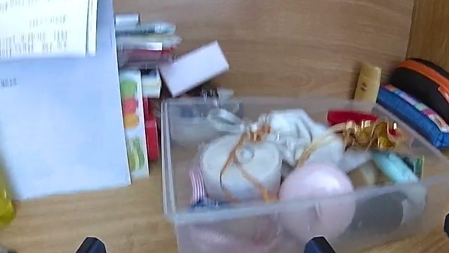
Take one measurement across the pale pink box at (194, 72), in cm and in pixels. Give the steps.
Physical size ≈ 3.8 cm
Endpoints: (186, 53), (201, 85)
Apparent size = √((201 - 186)² + (85 - 53)²) = 35 px
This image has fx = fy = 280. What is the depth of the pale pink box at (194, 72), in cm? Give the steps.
Depth = focal length × physical size / apparent size = 280 × 3.8 / 35 = 30.4 cm
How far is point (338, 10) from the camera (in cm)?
35.8
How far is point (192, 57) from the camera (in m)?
0.28
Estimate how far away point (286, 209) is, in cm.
14.7
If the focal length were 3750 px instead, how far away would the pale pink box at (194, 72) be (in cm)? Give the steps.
Depth = focal length × physical size / apparent size = 3750 × 3.8 / 35 = 407.1 cm
